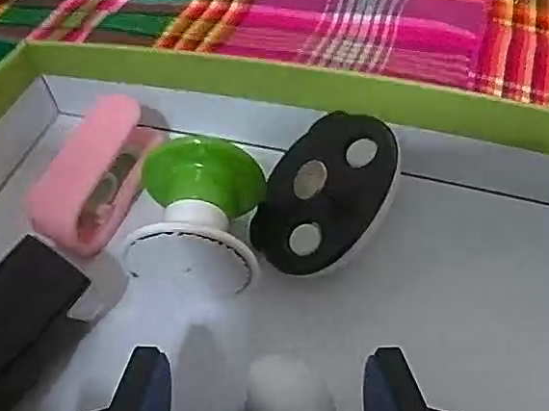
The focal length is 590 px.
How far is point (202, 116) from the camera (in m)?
0.18
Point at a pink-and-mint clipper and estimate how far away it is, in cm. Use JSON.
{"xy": [86, 192], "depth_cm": 15.8}
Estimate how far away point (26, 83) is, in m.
0.19
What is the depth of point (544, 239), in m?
0.15
